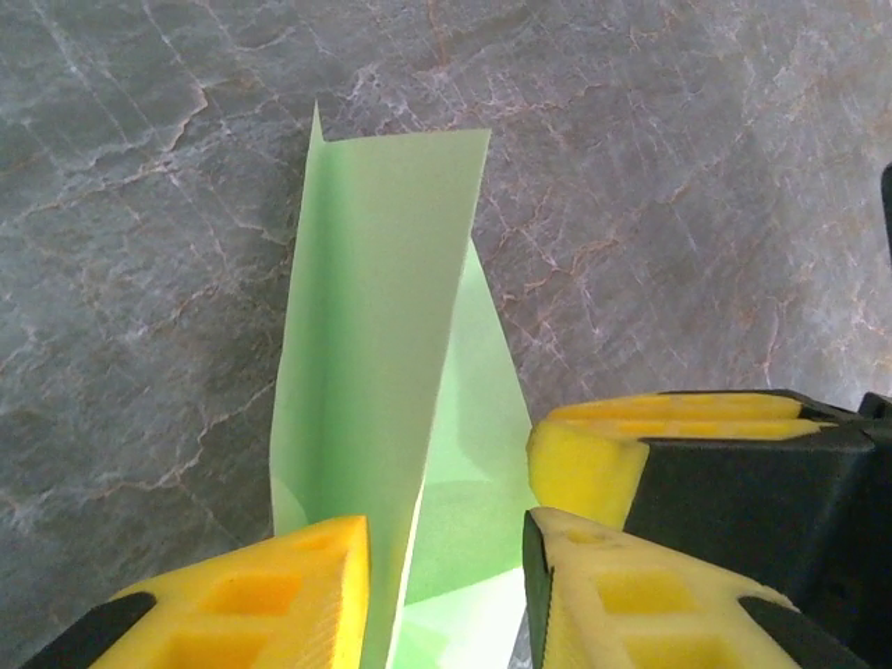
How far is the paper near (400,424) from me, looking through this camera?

0.115 m

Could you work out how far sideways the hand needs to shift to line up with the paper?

0.010 m left

